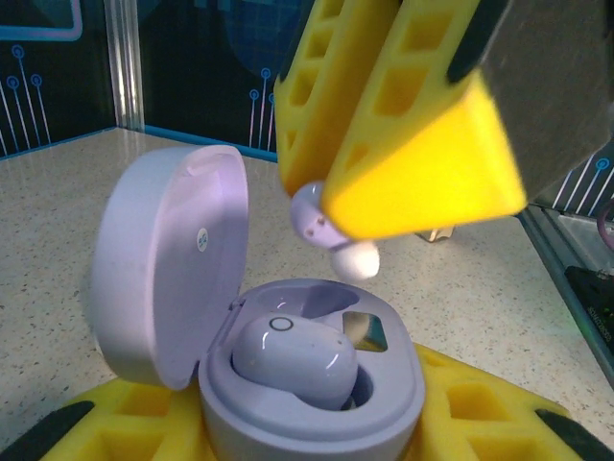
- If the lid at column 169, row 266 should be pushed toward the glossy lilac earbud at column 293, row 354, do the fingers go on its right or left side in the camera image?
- left
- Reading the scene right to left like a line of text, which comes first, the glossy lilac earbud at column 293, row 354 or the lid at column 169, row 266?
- the glossy lilac earbud
